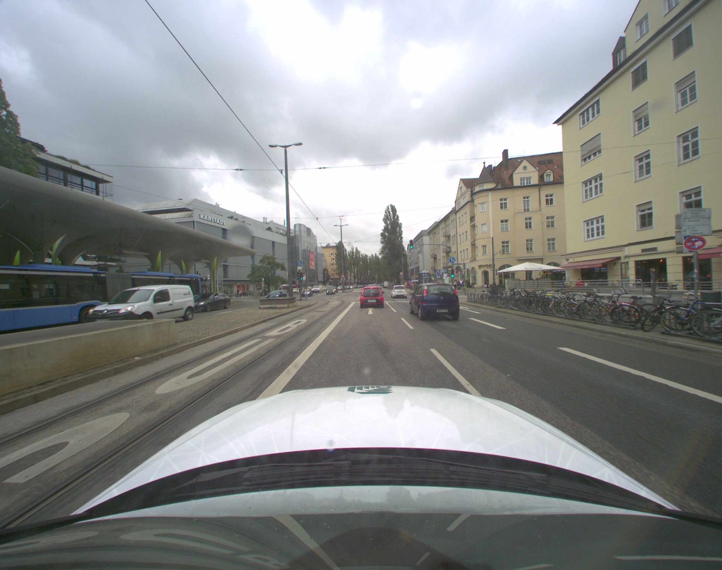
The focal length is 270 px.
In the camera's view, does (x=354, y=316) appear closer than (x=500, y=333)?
No

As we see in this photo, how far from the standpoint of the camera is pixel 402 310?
1574 cm

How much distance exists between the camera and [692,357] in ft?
17.7

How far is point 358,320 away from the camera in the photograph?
11.6 m

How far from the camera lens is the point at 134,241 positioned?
2650cm

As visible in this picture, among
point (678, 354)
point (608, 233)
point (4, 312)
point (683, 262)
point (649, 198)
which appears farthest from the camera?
point (608, 233)

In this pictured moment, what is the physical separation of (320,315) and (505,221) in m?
48.8

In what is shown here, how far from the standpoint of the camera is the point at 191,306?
13571 millimetres

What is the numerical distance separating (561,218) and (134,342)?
185 feet

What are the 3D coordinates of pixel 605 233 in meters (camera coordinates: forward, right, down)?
(23.87, 21.12, -4.36)

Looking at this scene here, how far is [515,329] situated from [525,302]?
17.0ft

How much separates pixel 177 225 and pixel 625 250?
115 feet

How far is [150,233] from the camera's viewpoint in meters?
25.8

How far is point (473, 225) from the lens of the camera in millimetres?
54113

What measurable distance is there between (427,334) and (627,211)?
23.9m

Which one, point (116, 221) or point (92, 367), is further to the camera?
point (116, 221)

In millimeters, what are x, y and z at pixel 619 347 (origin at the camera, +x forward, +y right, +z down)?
(6224, 5827, 1467)

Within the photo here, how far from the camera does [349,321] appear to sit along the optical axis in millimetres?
11528

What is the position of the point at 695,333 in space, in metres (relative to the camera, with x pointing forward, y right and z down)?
(6.68, 8.15, 1.23)

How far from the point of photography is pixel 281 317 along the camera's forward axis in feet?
44.4

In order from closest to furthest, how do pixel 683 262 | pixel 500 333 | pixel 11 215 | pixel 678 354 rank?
pixel 678 354, pixel 500 333, pixel 11 215, pixel 683 262

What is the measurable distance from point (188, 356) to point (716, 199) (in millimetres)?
27248

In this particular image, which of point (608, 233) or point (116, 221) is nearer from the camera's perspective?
point (116, 221)
